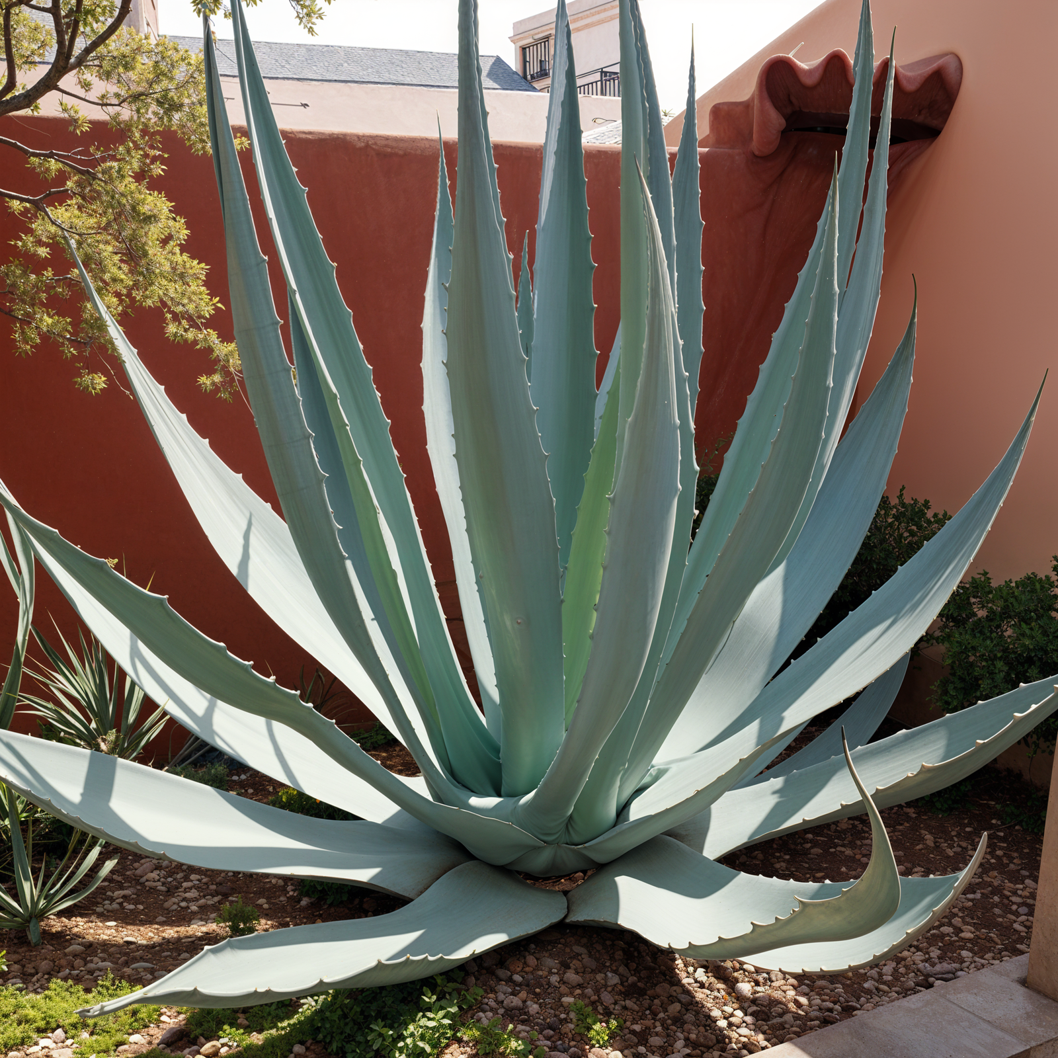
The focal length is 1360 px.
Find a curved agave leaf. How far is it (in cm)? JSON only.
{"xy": [625, 555], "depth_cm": 237.4}
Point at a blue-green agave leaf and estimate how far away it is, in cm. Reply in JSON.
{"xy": [296, 440], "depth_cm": 239.5}
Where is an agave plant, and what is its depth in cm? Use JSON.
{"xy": [90, 701], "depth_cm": 347.2}
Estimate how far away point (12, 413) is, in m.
3.941
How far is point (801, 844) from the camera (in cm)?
333.0
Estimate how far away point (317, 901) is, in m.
3.057
